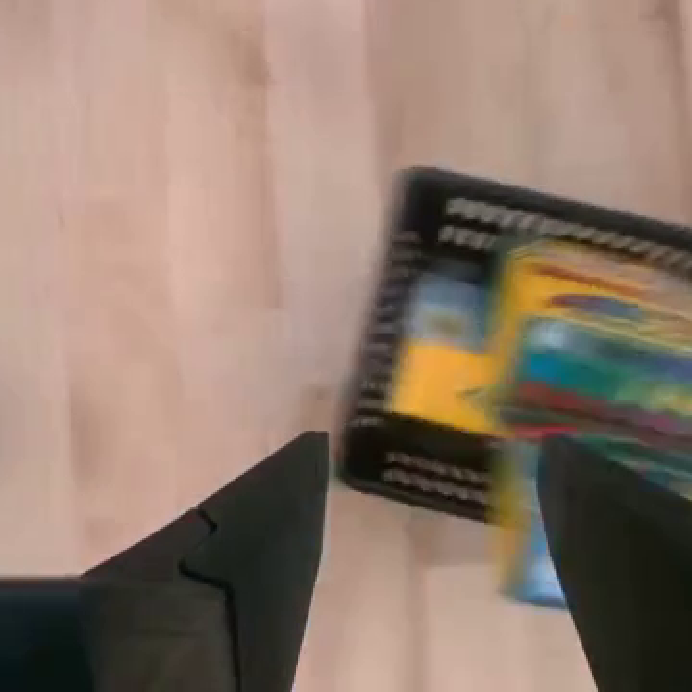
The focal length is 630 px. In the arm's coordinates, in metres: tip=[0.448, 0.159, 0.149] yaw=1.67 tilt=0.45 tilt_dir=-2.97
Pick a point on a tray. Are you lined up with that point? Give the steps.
Tray: at (421, 452)
Where the gripper would land: (431, 433)
Error right in the picture ≈ -0.003 m
Error up in the picture ≈ -0.007 m
Picture right, in the arm's axes = (cos(yaw), sin(yaw)) = (cos(1.67), sin(1.67)) = (-0.099, 0.995)
Picture up, in the arm's axes = (-sin(yaw), cos(yaw)) = (-0.995, -0.099)
Move = error right × picture right + error up × picture up = -0.003 × (-0.099, 0.995) + (-0.007) × (-0.995, -0.099) = (0.007, -0.002) m
Goal = tip + move = (0.448, 0.159) + (0.007, -0.002) = (0.455, 0.157) m
Length of the move = √(0.007² + (-0.002)²) = 0.007 m
Lined up (within 0.02 m)? 0.007 < 0.02, so yes
